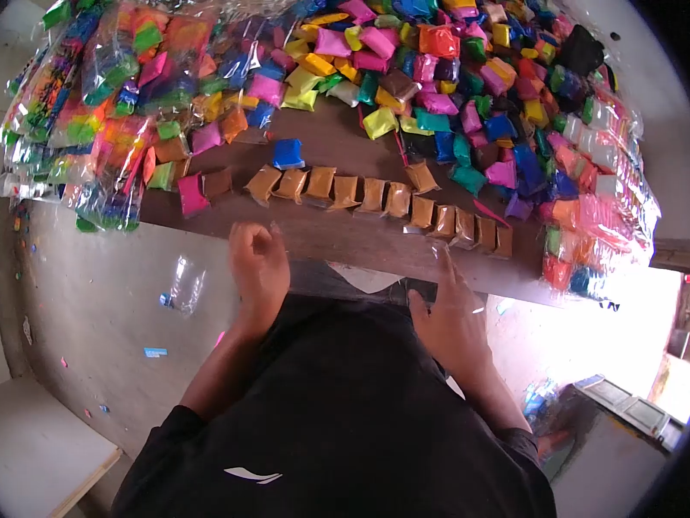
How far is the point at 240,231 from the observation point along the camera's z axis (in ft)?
1.072

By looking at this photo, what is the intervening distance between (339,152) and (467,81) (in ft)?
0.967

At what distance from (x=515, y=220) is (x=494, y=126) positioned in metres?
0.186

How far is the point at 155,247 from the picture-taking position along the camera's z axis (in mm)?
1019

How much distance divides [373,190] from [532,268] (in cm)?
38.4

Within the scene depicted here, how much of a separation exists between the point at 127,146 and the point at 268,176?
0.922 feet

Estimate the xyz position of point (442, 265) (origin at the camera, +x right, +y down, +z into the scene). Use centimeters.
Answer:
(13.4, 0.8, 34.5)

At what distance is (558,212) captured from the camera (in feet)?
1.304

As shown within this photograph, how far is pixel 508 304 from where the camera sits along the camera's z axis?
3.930 feet

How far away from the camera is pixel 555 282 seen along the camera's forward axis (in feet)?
1.377

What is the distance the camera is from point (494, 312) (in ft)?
3.862

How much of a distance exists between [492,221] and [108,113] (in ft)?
2.386

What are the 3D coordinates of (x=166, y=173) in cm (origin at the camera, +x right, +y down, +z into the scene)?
(-32.4, -15.9, 38.7)

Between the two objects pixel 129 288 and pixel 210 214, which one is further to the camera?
pixel 129 288

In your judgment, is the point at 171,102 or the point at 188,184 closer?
the point at 171,102

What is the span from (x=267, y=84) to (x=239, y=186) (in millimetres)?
194

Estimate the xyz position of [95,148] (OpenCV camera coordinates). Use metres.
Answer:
(-0.446, -0.205, 0.285)

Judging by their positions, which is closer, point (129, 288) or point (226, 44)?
point (226, 44)

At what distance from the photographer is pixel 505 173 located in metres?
0.417

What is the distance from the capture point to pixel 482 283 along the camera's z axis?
47.1 cm

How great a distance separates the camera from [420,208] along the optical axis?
1.380 ft

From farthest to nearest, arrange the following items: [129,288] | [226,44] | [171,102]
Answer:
[129,288], [226,44], [171,102]

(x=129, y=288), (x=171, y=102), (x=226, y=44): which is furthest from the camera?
(x=129, y=288)
